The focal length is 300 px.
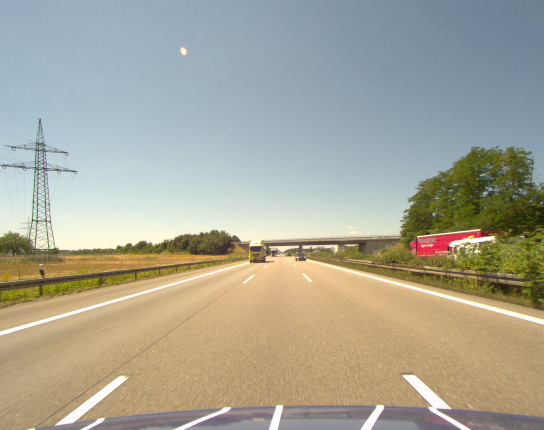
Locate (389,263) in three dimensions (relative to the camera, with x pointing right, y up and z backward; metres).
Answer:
(7.18, -3.02, -17.67)

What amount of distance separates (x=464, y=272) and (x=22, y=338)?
42.6ft

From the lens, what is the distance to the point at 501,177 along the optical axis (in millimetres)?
43617

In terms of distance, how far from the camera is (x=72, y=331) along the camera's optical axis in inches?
264

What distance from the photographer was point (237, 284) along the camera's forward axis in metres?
15.4

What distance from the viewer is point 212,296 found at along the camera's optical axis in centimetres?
1138

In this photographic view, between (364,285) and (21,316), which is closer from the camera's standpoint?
(21,316)

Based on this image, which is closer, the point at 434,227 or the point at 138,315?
the point at 138,315

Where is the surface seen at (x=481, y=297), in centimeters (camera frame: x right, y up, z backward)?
(653, -258, -878)

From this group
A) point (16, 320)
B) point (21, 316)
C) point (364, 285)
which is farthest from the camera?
point (364, 285)

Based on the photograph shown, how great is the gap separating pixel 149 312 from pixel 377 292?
820 cm

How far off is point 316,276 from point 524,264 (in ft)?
39.9

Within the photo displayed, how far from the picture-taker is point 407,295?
1031 centimetres

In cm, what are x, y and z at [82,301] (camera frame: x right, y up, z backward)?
(-733, -338, -1137)

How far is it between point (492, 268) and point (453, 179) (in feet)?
184

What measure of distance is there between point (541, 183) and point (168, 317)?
2427 inches

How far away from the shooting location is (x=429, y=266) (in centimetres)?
1301

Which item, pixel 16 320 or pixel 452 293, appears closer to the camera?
pixel 16 320

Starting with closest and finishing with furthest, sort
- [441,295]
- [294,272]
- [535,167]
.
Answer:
[441,295]
[294,272]
[535,167]

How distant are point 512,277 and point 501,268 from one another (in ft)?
2.11

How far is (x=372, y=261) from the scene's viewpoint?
71.4 feet

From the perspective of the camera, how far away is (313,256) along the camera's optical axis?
63493 millimetres

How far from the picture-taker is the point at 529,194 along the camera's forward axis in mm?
45395
